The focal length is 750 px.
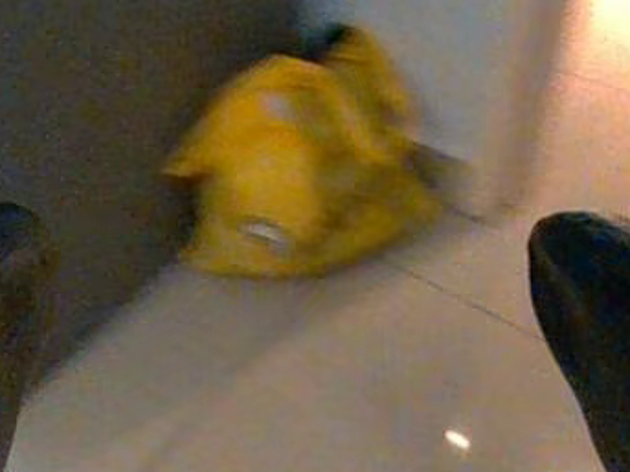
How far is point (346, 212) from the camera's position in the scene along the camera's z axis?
891 mm

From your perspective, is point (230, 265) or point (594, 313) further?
point (230, 265)

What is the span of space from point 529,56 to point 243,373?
489 millimetres

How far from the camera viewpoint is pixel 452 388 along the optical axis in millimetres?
868

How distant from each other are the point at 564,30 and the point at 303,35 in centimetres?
33.6

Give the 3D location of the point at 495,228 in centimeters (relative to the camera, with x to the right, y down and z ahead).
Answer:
(23.4, -1.2, 101.7)

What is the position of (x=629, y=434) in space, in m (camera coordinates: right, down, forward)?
(0.035, 0.022, 0.089)

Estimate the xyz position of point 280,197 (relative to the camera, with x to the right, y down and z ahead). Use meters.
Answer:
(-0.040, -0.043, 0.826)

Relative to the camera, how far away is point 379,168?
911 millimetres

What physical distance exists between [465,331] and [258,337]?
24.4 cm

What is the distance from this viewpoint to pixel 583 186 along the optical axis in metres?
1.067

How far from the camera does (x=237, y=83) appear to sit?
0.876m

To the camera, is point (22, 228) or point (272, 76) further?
point (272, 76)

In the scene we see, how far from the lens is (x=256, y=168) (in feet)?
2.733

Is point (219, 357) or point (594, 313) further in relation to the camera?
point (219, 357)

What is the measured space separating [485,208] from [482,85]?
0.178 meters

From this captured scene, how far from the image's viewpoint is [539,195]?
105.5cm

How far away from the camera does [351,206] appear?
89.8 cm

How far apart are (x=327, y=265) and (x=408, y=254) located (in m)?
0.120

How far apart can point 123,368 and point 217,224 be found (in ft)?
0.663

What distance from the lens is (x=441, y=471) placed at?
2.674 feet
